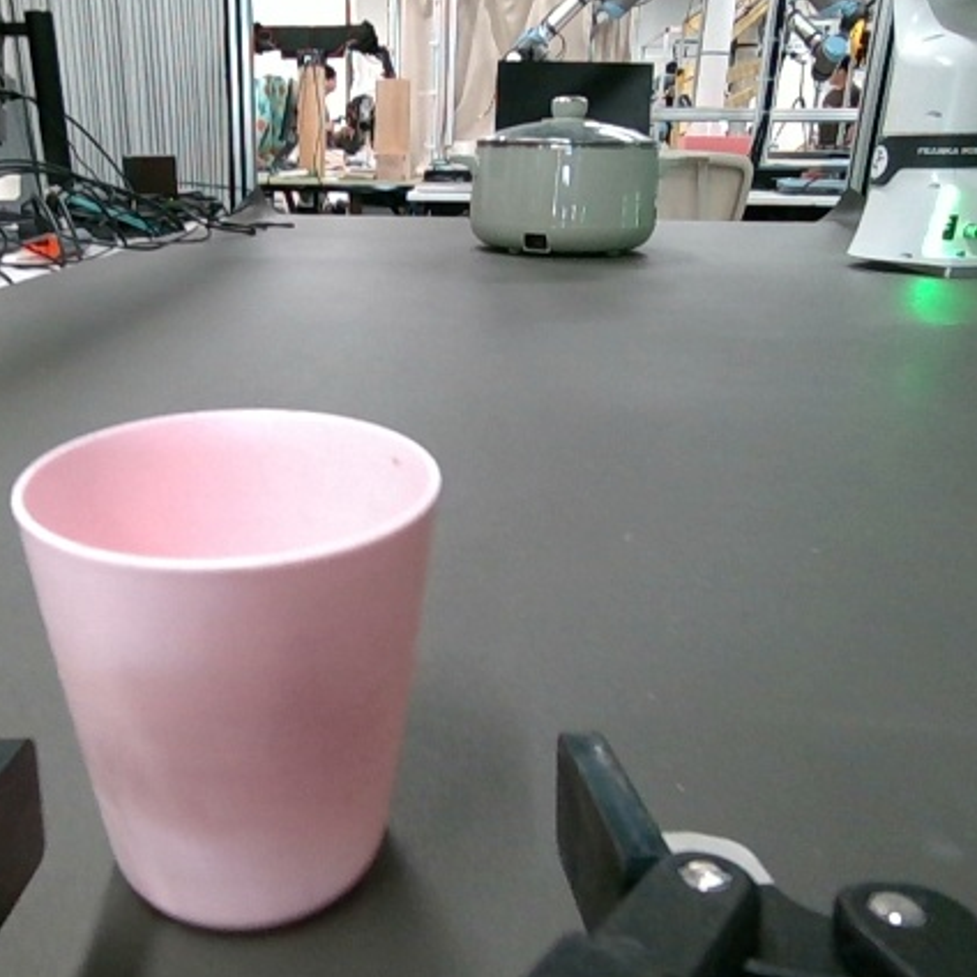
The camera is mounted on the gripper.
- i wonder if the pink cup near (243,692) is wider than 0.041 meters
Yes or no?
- Yes.
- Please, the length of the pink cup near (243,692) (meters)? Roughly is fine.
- 0.10 meters.
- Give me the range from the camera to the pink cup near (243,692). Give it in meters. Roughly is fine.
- 0.14 meters.
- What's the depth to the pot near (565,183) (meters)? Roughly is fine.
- 1.09 meters.
